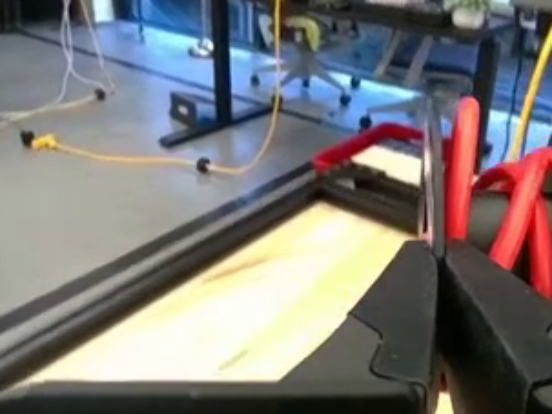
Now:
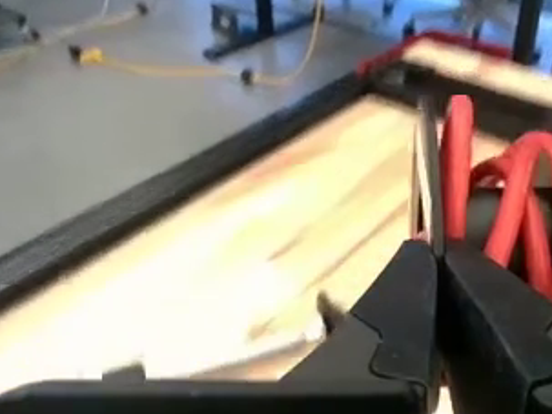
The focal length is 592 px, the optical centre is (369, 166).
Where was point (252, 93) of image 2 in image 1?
[207, 183]
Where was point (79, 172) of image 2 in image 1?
[21, 261]
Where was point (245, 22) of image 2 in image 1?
[203, 111]
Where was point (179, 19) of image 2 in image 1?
[137, 105]
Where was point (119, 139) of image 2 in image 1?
[67, 227]
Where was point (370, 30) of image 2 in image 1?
[328, 119]
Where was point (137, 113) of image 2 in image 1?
[88, 201]
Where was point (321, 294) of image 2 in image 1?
hidden
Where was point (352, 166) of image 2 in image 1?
[305, 270]
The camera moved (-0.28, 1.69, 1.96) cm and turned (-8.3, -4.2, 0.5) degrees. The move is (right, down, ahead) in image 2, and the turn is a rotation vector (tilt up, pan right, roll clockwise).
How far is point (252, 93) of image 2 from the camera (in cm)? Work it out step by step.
Match in image 1: (207, 183)
Lens distortion: small
With the camera's turn undone = (207, 183) rotated by (8.3, 4.2, -0.5) degrees = (252, 99)
Shift in y = 99 - 93 = 6 px, too small to triangulate
Depth ≈ 259.7 cm
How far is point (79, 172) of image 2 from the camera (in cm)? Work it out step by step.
Match in image 1: (21, 261)
Lens distortion: small
With the camera's turn undone = (21, 261) rotated by (8.3, 4.2, -0.5) degrees = (81, 175)
Shift in y = 175 - 172 = 3 px, too small to triangulate
Depth ≈ 204.6 cm
